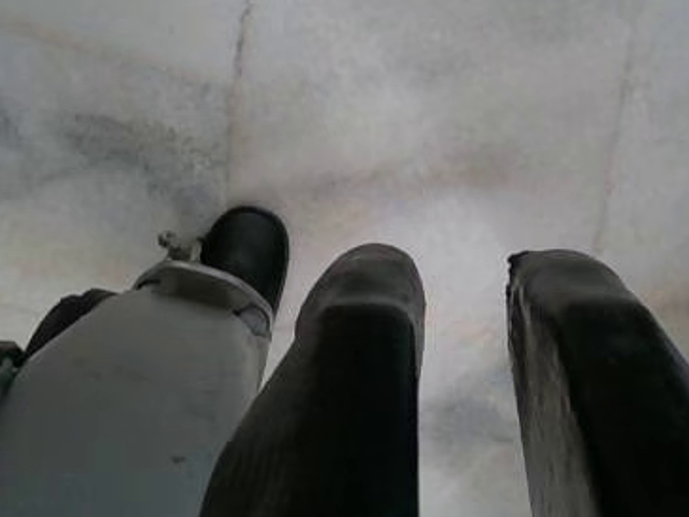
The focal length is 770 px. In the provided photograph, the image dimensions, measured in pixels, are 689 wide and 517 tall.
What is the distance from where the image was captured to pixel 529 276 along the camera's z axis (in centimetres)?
8.5

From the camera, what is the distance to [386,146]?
2.064 ft

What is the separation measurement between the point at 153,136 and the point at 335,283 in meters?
0.57

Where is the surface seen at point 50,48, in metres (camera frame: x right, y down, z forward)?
(-0.228, -0.165, 0.610)

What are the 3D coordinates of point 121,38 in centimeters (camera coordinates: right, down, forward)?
(-17.3, -17.4, 60.8)

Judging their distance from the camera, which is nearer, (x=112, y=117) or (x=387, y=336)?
(x=387, y=336)

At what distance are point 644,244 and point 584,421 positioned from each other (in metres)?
0.64

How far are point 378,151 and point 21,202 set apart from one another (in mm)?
288

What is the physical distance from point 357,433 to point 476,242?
0.60m

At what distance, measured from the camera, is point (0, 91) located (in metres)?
0.61

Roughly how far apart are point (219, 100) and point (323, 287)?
1.839 ft

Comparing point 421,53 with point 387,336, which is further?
point 421,53

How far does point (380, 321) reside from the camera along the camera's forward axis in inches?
2.84

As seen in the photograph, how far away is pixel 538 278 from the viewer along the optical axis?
0.08m

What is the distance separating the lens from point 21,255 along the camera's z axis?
64.2cm

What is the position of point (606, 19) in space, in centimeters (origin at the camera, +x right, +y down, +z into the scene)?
(22.0, -20.1, 60.9)

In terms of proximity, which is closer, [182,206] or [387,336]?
[387,336]

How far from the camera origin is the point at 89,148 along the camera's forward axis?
2.051 feet

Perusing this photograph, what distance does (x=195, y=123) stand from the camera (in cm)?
62.2

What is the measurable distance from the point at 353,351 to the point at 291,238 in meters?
0.58

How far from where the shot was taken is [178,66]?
612 mm
